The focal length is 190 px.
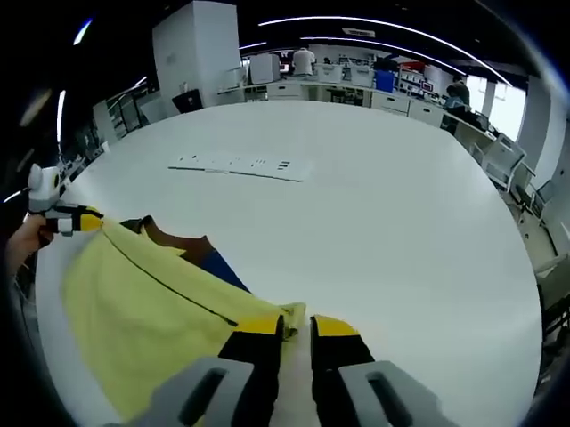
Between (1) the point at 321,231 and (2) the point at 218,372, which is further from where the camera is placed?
(1) the point at 321,231

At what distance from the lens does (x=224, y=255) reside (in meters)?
0.166

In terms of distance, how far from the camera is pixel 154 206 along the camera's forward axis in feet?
0.744

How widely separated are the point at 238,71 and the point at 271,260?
97.76 inches

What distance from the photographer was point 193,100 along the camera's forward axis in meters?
1.728

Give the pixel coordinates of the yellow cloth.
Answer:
(134,302)

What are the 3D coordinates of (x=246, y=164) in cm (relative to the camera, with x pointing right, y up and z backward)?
(-7.6, 10.3, -28.1)

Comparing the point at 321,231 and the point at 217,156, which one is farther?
the point at 217,156

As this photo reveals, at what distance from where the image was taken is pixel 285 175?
250mm

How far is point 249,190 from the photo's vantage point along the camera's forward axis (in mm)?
233

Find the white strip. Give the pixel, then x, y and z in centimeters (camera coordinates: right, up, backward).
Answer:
[236,166], at (-9.1, 9.8, -27.7)

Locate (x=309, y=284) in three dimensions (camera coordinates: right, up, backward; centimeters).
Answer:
(1.2, -4.5, -14.6)

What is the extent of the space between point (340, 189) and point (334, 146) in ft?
0.445

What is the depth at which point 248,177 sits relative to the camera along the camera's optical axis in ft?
0.835

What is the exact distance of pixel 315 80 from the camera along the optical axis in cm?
159.5

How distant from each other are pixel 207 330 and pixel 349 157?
0.300 metres

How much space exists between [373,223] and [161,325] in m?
0.224

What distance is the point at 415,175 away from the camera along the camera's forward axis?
251 mm

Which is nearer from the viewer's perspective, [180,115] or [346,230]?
[346,230]
